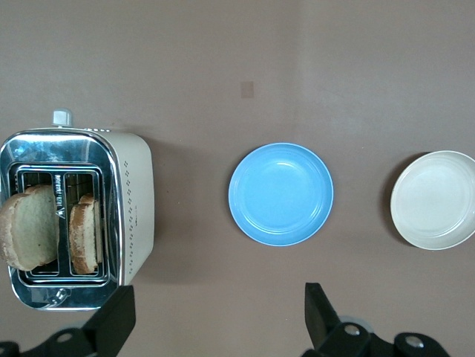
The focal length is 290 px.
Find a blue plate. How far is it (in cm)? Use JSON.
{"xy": [280, 186], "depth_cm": 55.6}
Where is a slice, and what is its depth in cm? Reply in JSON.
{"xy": [28, 219], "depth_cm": 35.3}
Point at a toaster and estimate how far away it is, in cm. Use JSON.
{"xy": [106, 163], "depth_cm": 36.5}
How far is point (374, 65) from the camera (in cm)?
53.5
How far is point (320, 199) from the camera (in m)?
0.559
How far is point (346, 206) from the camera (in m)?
0.573
